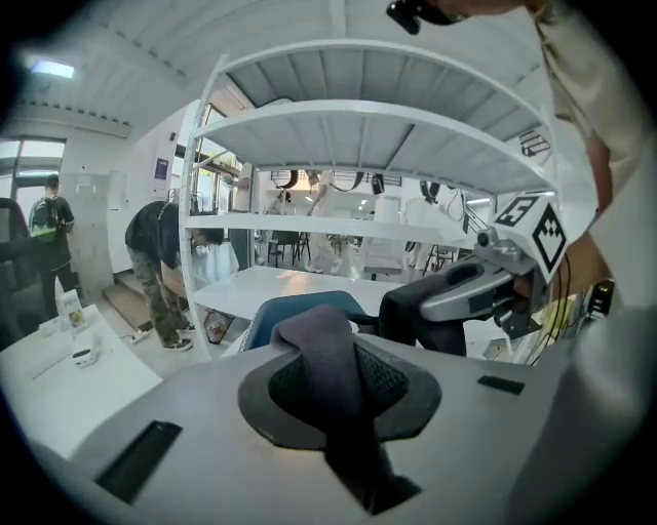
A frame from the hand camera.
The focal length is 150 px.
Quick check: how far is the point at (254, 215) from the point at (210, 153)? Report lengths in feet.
18.3
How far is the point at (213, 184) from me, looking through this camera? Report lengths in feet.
13.1
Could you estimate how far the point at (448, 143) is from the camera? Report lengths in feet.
1.6
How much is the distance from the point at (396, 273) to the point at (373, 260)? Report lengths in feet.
0.9
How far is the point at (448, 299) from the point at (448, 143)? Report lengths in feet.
2.5
